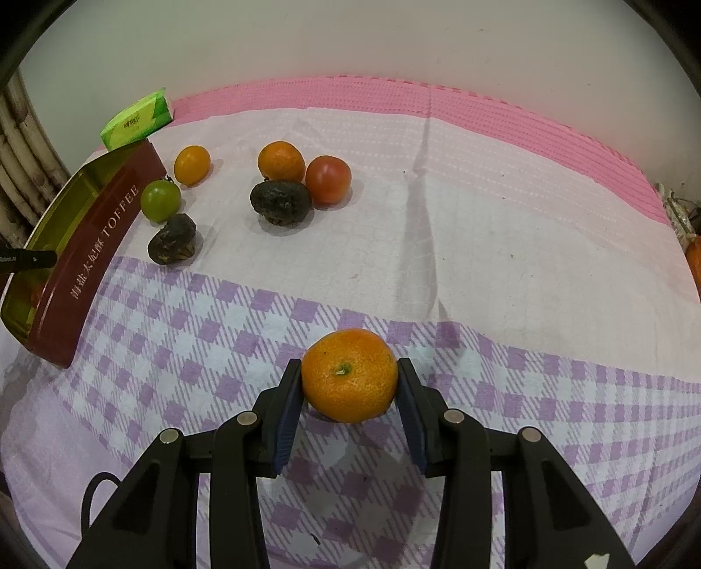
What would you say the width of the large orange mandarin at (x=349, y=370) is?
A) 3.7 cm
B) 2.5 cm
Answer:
A)
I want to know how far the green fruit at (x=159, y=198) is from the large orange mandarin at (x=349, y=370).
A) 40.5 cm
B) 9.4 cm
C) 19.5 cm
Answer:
C)
